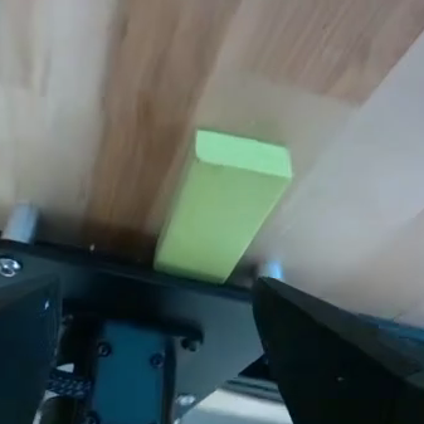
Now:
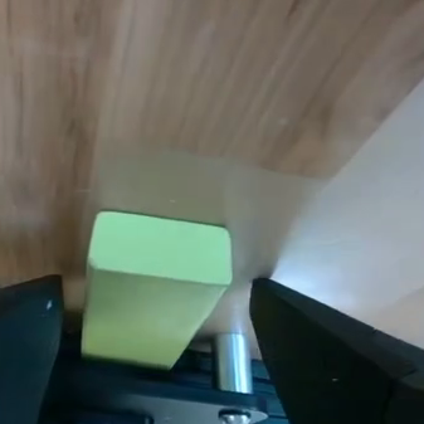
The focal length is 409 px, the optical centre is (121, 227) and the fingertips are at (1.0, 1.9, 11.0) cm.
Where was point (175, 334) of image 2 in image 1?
[233, 243]
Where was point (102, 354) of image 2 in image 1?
[174, 263]
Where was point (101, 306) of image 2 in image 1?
[186, 207]
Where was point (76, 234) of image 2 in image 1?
[173, 151]
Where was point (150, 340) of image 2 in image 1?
[212, 249]
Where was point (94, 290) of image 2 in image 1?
[187, 188]
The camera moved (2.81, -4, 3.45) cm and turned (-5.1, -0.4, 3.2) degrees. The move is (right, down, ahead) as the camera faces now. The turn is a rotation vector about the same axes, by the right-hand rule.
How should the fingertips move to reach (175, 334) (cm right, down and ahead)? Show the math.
Same point in image 1: (233, 243)
Lens distortion: small
Corrected for the turn = (233, 243) rotated by (5.1, 0.4, -3.2) degrees = (236, 200)
Disparity in y = 200 - 334 = -134 px
Pixels from centre = 200 - 227 = -27 px
Depth = (focal length · move down - pixels from centre · move ahead) / disparity = (409 · (-4) - (-27) · 3.45) / (-134) = (-1636 - (-93.15)) / (-134) = -1542.85 / (-134) = 11.5 cm
Right of the camera = (x - centre x) · depth / focal length = (175 - 121) · 11.5 / 409 = 1.5 cm
Down from the camera = (y - centre y) · depth / focal length = (334 - 227) · 11.5 / 409 = 3.0 cm
From the fingertips = (right, down, depth) - fingertips = (1.5, 3.0, 11.5) - (1.0, 1.9, 11.0) = (0.5, 1.1, 0.5) cm
Is that point where the fingertips would close? maybe
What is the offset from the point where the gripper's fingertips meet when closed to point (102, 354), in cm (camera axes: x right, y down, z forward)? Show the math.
Same point in image 1: (174, 263)
Lens distortion: small
Corrected for the turn = (174, 263) rotated by (5.1, 0.4, -3.2) degrees = (178, 223)
Disparity in y = 223 - 354 = -131 px
Pixels from centre = 223 - 227 = -4 px
Depth = (focal length · move down - pixels from centre · move ahead) / disparity = (409 · (-4) - (-4) · 3.45) / (-131) = (-1636 - (-13.8)) / (-131) = -1622.2 / (-131) = 12.4 cm
Right of the camera = (x - centre x) · depth / focal length = (102 - 121) · 12.4 / 409 = -0.6 cm
Down from the camera = (y - centre y) · depth / focal length = (354 - 227) · 12.4 / 409 = 3.9 cm
From the fingertips = (right, down, depth) - fingertips = (-0.6, 3.9, 12.4) - (1.0, 1.9, 11.0) = (-1.6, 2.0, 1.4) cm
Is that point where the fingertips would close? no
